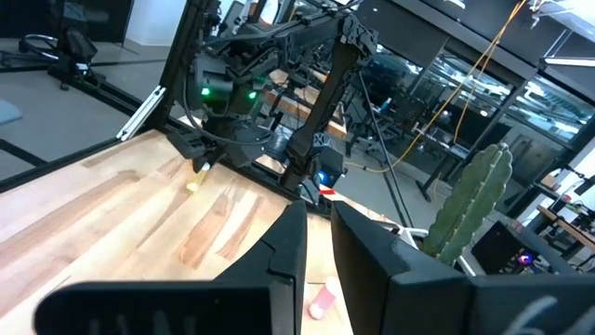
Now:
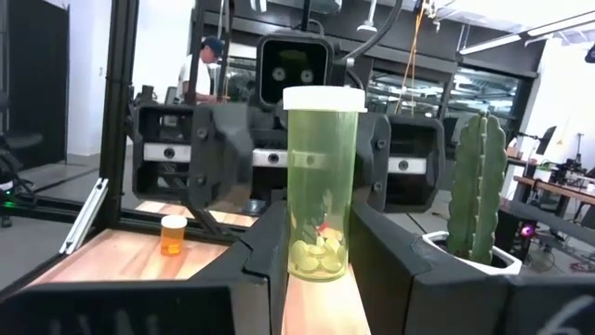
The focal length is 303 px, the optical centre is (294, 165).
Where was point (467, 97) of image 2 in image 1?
[532, 109]
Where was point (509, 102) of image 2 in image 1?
[575, 130]
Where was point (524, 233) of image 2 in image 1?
[521, 260]
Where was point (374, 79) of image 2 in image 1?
[441, 57]
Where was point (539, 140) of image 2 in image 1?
[584, 179]
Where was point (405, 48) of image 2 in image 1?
[488, 36]
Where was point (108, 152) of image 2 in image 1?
[171, 63]
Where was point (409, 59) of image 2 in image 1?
[487, 48]
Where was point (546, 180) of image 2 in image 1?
[569, 220]
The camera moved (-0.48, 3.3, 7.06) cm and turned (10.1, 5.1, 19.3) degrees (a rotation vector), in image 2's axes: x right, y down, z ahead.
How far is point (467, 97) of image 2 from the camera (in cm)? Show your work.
In image 1: (532, 109)
Lens distortion: small
Corrected for the turn = (532, 109) rotated by (-10.1, -5.1, -19.3) degrees = (464, 100)
Shift in x = 464 - 467 = -3 px, too small to triangulate
Estimated depth ≈ 483.0 cm
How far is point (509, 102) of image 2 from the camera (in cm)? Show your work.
In image 1: (575, 130)
Lens distortion: small
Corrected for the turn = (575, 130) rotated by (-10.1, -5.1, -19.3) degrees = (506, 105)
Shift in x = 506 - 509 = -3 px, too small to triangulate
Estimated depth ≈ 487.8 cm
